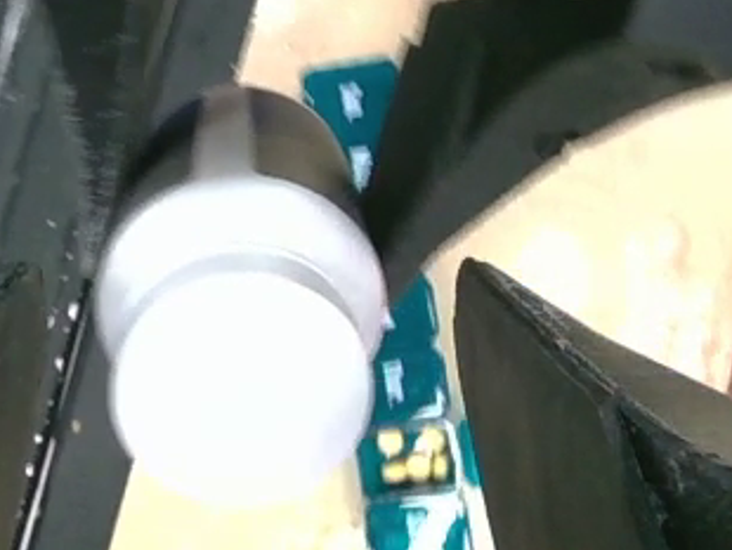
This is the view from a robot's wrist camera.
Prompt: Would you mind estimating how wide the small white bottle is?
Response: 0.049 metres

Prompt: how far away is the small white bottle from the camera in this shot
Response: 0.133 metres

